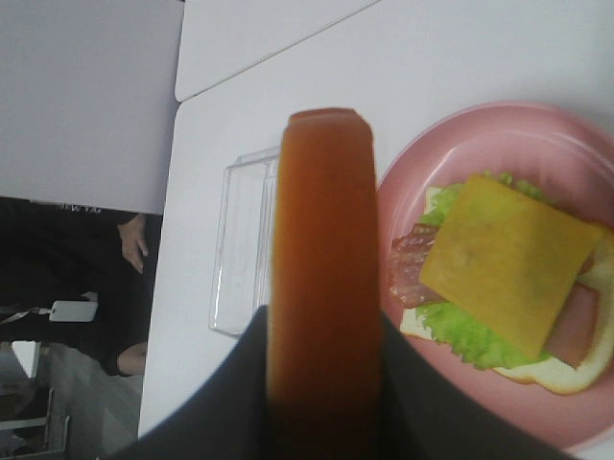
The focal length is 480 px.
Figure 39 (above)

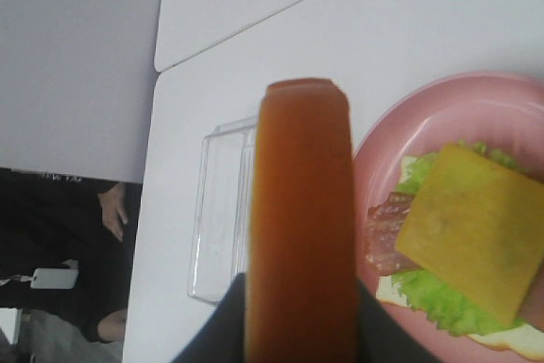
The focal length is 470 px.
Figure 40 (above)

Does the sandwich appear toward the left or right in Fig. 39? right
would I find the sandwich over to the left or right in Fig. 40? right
